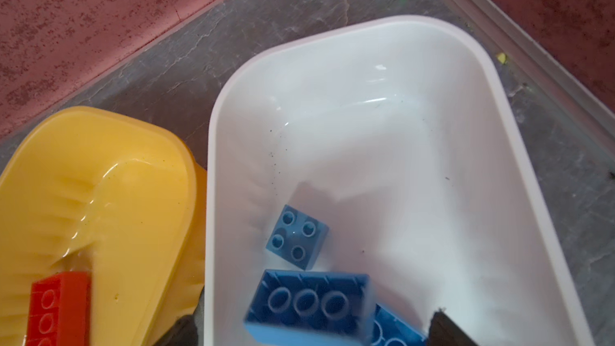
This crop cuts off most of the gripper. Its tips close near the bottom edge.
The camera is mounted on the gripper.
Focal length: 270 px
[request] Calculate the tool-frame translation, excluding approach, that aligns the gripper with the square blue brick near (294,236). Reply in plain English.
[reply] The alignment correction needed for the square blue brick near (294,236) in the gripper's own frame is 0.8 centimeters to the left and 3.0 centimeters down.
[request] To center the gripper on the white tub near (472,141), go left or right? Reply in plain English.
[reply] With the gripper as reference, the white tub near (472,141) sits to the right.
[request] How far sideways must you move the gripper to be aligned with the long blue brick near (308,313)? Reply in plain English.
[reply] The lateral move that lines the hand up with the long blue brick near (308,313) is 0.1 centimeters to the right.
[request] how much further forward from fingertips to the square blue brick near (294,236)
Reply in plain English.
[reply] Depth-wise, along the approach, the square blue brick near (294,236) lies in front of the fingers by 8.5 centimeters.
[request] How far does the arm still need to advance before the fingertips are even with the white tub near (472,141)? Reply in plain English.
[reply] To be level with the white tub near (472,141), the gripper must still advance 9.2 centimeters.
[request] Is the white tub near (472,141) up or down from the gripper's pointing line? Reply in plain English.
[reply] In the gripper frame, pointing straight at the white tub near (472,141) requires the gripper to move up.
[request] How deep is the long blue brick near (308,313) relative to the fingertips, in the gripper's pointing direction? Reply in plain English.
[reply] The approach depth from the fingertips to the long blue brick near (308,313) is about 3.0 centimeters.
